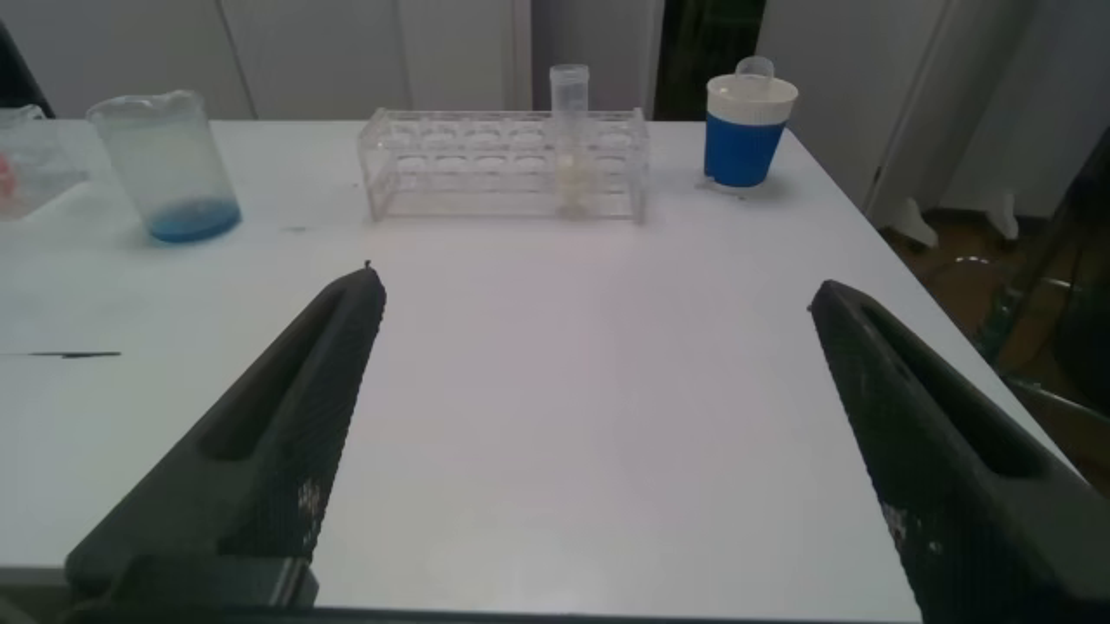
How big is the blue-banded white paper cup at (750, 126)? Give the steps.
Real span ~ 11.3 cm
Endpoints: (747, 185), (754, 57)
Apparent span = sqrt((754 - 747)**2 + (185 - 57)**2) = 128 px
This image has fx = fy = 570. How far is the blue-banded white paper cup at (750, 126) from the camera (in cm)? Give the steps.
Distance = focal length * real span / apparent span = 570 * 11.3 / 128 = 50.3 cm
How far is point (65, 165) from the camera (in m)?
0.560
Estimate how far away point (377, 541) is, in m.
0.266
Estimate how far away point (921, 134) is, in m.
1.527
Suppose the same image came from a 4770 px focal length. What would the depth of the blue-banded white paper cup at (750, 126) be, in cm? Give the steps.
Distance = focal length * real span / apparent span = 4770 * 11.3 / 128 = 421.1 cm
